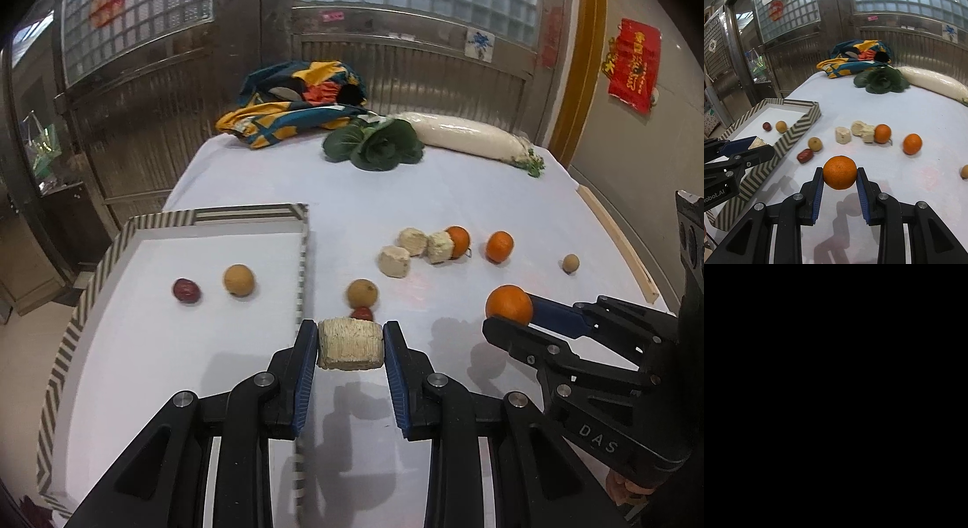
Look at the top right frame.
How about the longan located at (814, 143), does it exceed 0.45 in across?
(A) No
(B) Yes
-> B
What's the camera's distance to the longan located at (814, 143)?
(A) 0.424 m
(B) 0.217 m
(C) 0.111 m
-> B
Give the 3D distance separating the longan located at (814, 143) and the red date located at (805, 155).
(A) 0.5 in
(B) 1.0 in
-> B
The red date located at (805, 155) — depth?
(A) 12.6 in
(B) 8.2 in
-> B
